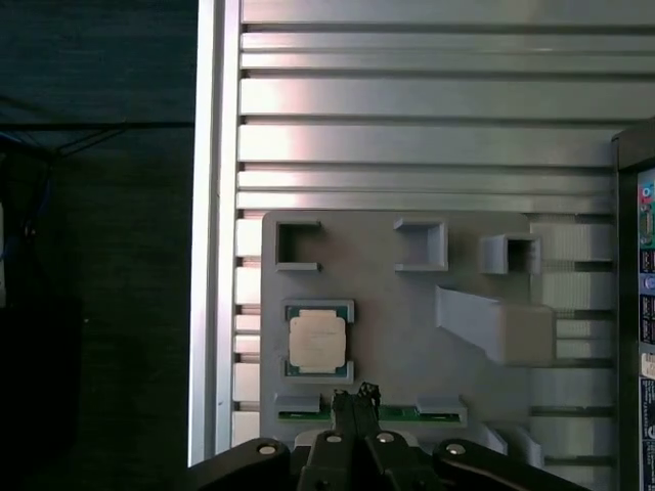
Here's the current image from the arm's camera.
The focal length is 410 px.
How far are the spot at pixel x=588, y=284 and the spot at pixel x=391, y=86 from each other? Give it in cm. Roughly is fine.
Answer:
23
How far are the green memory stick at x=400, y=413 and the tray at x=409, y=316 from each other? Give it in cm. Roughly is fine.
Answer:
7
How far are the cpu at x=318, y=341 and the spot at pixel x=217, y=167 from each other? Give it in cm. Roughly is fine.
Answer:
17
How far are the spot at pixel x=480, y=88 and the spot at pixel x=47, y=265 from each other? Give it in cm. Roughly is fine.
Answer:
130
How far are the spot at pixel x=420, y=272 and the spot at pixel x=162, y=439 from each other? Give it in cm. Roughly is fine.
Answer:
113
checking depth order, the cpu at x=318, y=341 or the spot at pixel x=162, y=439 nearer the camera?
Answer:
cpu at x=318, y=341
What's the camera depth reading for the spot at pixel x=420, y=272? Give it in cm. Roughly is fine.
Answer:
33
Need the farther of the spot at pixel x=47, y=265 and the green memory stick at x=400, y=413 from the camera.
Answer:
spot at pixel x=47, y=265
